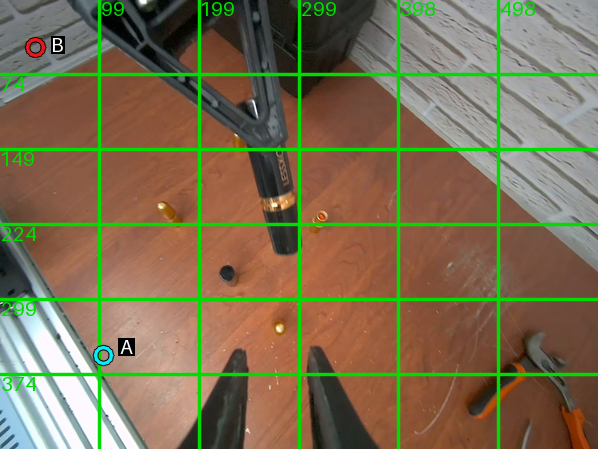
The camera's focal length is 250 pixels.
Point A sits 13.3 in from the camera.
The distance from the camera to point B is 18.1 in.
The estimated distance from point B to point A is 22.6 in.
